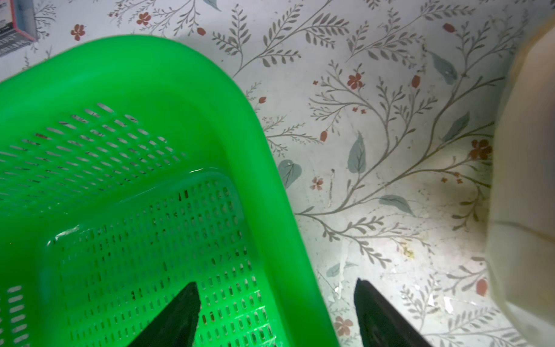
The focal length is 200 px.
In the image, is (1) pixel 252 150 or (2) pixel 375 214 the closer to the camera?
(1) pixel 252 150

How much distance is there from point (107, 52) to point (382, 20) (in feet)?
0.657

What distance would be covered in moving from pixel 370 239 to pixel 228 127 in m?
0.133

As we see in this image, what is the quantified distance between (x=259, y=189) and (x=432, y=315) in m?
0.162

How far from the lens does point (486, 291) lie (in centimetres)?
14.4

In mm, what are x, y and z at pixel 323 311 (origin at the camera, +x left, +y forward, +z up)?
(-18, 78, -50)

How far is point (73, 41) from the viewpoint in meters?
0.212

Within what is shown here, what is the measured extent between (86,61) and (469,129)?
0.242 metres

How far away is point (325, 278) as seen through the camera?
0.516 ft

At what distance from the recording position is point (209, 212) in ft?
0.546

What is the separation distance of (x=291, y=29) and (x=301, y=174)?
0.403ft

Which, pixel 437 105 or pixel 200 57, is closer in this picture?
pixel 200 57

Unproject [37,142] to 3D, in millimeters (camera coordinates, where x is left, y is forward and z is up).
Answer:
(126, 106, 15)

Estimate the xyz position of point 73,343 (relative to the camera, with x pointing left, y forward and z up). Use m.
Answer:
(0.170, 0.166, -0.132)

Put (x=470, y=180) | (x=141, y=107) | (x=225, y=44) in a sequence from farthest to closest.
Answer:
1. (x=225, y=44)
2. (x=470, y=180)
3. (x=141, y=107)

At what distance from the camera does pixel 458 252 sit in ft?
0.489

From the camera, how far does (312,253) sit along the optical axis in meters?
0.161

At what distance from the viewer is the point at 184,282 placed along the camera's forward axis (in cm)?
16.2

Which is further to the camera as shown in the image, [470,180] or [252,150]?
[470,180]

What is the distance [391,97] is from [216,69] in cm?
14.3

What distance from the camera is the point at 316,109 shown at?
17.4 cm

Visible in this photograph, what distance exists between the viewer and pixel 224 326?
0.157 meters

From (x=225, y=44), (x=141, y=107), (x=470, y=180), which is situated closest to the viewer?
(x=141, y=107)
